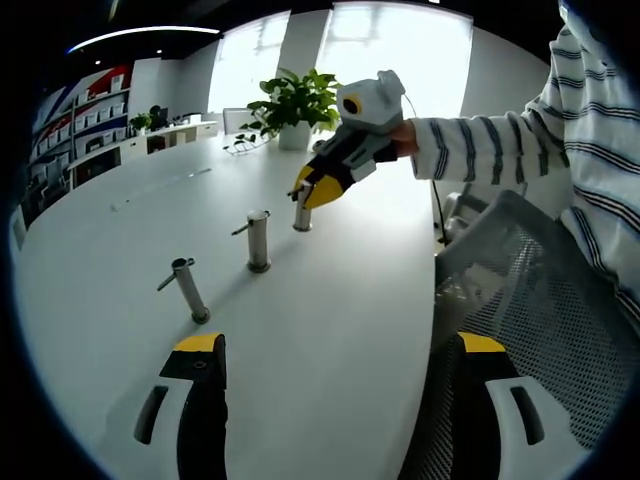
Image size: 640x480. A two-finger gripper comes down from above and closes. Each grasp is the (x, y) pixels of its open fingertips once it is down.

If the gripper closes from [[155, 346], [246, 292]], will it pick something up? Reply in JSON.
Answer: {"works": false, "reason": "misses"}

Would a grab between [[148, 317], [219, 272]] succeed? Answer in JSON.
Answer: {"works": true}

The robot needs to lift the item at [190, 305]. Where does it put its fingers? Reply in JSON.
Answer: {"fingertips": [[154, 301], [220, 287]]}

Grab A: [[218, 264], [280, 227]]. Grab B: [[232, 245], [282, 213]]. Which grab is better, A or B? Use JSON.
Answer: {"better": "A", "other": "slips"}

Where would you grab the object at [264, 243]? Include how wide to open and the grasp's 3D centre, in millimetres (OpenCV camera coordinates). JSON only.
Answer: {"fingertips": [[238, 238], [275, 247]], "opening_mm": 43, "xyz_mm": [-80, -2, 205]}

